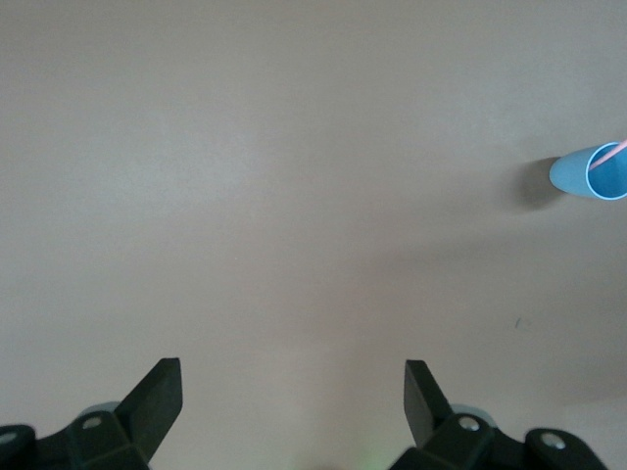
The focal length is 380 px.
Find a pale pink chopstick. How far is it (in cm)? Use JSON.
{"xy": [603, 159], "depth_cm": 54.4}
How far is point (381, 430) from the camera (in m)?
0.690
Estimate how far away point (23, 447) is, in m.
0.096
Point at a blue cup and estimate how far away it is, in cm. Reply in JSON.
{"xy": [603, 183], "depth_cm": 58.0}
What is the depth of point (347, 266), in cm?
64.2
